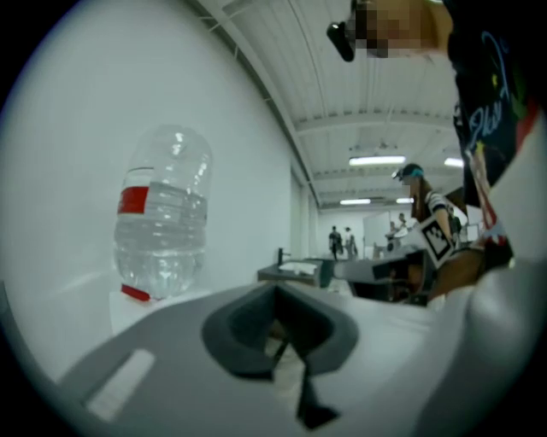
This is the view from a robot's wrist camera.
the spot at (x=219, y=242) further from lens than the spot at (x=176, y=146)
(Y/N)
Answer:
Y
Identify whichever of the spot at (x=362, y=183) and the spot at (x=305, y=119) lies farther from the camera.
Answer:
the spot at (x=362, y=183)
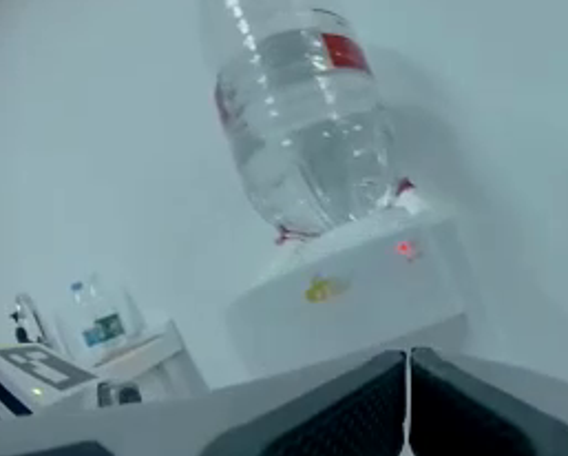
the spot at (x=239, y=87) further from lens than the spot at (x=379, y=29)
(Y/N)
Answer:
N
Identify whichever of the spot at (x=418, y=231) and the spot at (x=383, y=213) lies farther from the camera.
Answer:
the spot at (x=383, y=213)
